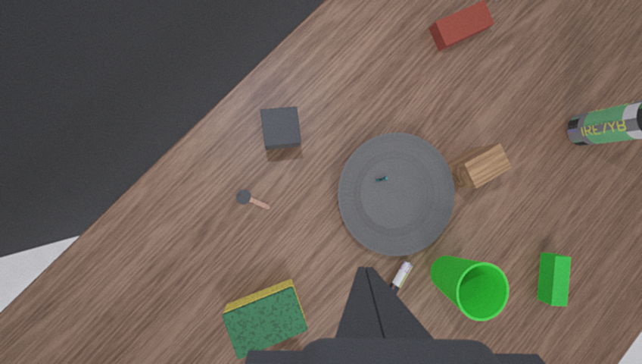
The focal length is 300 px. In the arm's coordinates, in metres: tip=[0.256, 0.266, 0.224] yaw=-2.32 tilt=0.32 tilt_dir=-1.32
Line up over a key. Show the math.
Key: pixel (248, 198)
Going straight down, the gripper lands at: (306, 214)
Error right in the picture ≈ -0.082 m
Error up in the picture ≈ 0.023 m
Picture right, in the arm's axes = (cos(yaw), sin(yaw)) = (cos(-2.32), sin(-2.32)) = (-0.681, -0.732)
Picture up, in the arm's axes = (-sin(yaw), cos(yaw)) = (0.732, -0.681)
Move = error right * picture right + error up * picture up = -0.082 * (-0.681, -0.732) + 0.023 * (0.732, -0.681) = (0.073, 0.044) m
New position = tip + move = (0.256, 0.266) + (0.073, 0.044) = (0.329, 0.310) m
Distance to move = sqrt(0.073^2 + 0.044^2) = 0.085 m
Lined up already (within 0.02 m)? 0.085 >= 0.02, so no
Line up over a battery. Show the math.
Battery: pixel (400, 277)
Going straight down, the gripper lands at: (306, 214)
Error right in the picture ≈ 0.138 m
Error up in the picture ≈ -0.093 m
Picture right, in the arm's axes = (cos(yaw), sin(yaw)) = (cos(-2.32), sin(-2.32)) = (-0.681, -0.732)
Picture up, in the arm's axes = (-sin(yaw), cos(yaw)) = (0.732, -0.681)
Move = error right * picture right + error up * picture up = 0.138 * (-0.681, -0.732) + (-0.093) * (0.732, -0.681) = (-0.162, -0.038) m
New position = tip + move = (0.256, 0.266) + (-0.162, -0.038) = (0.094, 0.228) m
Distance to move = sqrt((-0.162)^2 + (-0.038)^2) = 0.166 m
Lined up already (within 0.02 m)? 0.166 >= 0.02, so no
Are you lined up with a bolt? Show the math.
Bolt: pixel (381, 179)
Going straight down, the gripper lands at: (306, 214)
Error right in the picture ≈ 0.109 m
Error up in the picture ≈ 0.051 m
Picture right, in the arm's axes = (cos(yaw), sin(yaw)) = (cos(-2.32), sin(-2.32)) = (-0.681, -0.732)
Picture up, in the arm's axes = (-sin(yaw), cos(yaw)) = (0.732, -0.681)
Move = error right * picture right + error up * picture up = 0.109 * (-0.681, -0.732) + 0.051 * (0.732, -0.681) = (-0.037, -0.115) m
New position = tip + move = (0.256, 0.266) + (-0.037, -0.115) = (0.219, 0.151) m
Distance to move = sqrt((-0.037)^2 + (-0.115)^2) = 0.121 m
Lined up (within 0.02 m)? 0.121 >= 0.02, so no
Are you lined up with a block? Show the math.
Block: pixel (281, 127)
Going straight down, the gripper lands at: (306, 214)
Error right in the picture ≈ -0.039 m
Error up in the picture ≈ 0.115 m
Picture right, in the arm's axes = (cos(yaw), sin(yaw)) = (cos(-2.32), sin(-2.32)) = (-0.681, -0.732)
Picture up, in the arm's axes = (-sin(yaw), cos(yaw)) = (0.732, -0.681)
Move = error right * picture right + error up * picture up = -0.039 * (-0.681, -0.732) + 0.115 * (0.732, -0.681) = (0.111, -0.050) m
New position = tip + move = (0.256, 0.266) + (0.111, -0.050) = (0.367, 0.216) m
Distance to move = sqrt(0.111^2 + (-0.050)^2) = 0.122 m
Lined up (within 0.02 m)? 0.122 >= 0.02, so no
